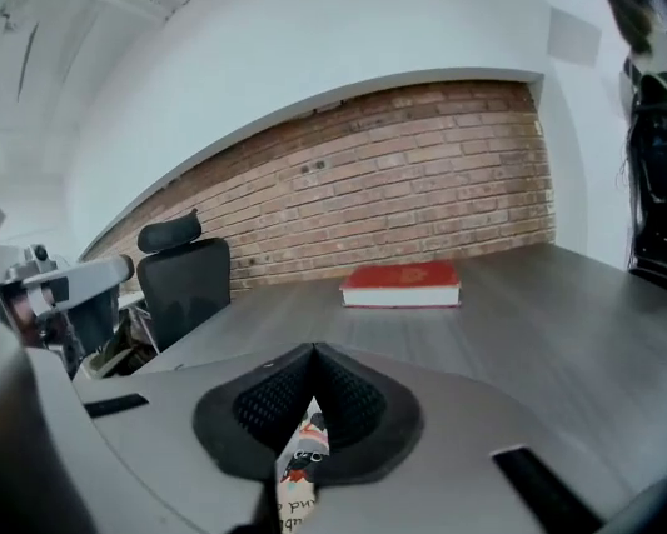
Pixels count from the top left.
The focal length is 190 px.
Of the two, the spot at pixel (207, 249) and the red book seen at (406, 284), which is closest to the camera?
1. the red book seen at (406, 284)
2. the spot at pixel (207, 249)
1. the red book seen at (406, 284)
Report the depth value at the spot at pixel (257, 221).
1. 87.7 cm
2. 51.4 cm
1. 87.7 cm
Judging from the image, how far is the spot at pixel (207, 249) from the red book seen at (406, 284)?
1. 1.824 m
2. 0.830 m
2. 0.830 m
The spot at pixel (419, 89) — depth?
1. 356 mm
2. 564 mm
2. 564 mm
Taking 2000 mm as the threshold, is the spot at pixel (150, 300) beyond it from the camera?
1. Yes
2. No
2. No
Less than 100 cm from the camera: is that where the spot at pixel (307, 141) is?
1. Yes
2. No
1. Yes
